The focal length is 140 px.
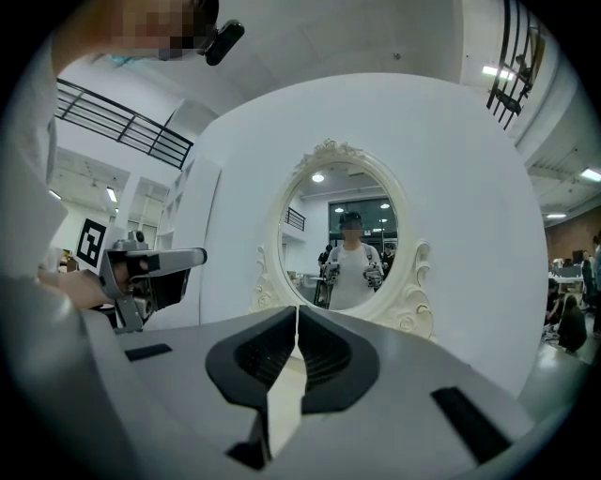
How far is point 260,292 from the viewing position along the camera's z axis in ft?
1.864

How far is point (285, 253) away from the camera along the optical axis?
1.954 ft

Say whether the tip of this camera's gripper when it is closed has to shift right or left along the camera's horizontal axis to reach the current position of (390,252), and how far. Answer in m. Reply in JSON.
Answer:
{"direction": "right", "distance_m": 0.279}

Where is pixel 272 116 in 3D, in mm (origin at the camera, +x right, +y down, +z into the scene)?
(-229, -938, 903)

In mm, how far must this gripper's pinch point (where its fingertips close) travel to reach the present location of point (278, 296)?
461

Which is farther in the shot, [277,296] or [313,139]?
[313,139]

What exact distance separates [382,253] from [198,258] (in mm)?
465

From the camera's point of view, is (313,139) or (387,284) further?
(313,139)

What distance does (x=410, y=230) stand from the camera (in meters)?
0.352

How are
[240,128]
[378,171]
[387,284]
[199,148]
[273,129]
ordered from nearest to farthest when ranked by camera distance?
[387,284]
[378,171]
[273,129]
[240,128]
[199,148]

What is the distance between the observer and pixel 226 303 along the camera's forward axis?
0.729 meters

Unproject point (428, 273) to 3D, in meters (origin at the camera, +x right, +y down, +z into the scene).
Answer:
(0.354, 0.104, 0.312)

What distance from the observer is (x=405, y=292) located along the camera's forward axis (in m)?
0.325

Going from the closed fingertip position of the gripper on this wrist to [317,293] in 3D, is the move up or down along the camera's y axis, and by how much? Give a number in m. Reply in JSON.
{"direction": "down", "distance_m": 0.159}

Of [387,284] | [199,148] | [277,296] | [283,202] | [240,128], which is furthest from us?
[199,148]

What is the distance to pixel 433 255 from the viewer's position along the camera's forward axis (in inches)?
12.43

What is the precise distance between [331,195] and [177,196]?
124.5 cm

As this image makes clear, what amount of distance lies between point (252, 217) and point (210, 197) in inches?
23.72

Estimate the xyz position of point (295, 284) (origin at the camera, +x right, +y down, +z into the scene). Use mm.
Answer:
(-27, 192, 546)

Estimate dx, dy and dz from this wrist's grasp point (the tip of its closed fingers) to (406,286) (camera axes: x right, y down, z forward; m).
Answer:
(0.295, 0.086, 0.223)

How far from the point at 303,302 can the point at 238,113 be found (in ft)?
7.223

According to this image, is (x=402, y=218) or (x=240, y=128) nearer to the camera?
(x=402, y=218)

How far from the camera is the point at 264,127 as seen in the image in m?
0.918

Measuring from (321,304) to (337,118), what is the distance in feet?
2.781

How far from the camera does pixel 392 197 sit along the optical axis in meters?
0.400

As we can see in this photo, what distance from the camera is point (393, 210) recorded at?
40.7 centimetres

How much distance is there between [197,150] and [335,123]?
2641 millimetres
